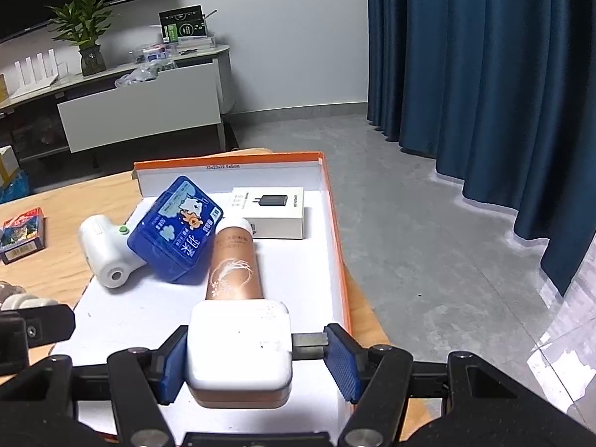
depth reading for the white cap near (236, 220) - 12.8 in
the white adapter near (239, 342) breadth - 1.4 in
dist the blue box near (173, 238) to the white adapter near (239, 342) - 7.4 in
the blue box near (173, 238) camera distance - 11.6 in
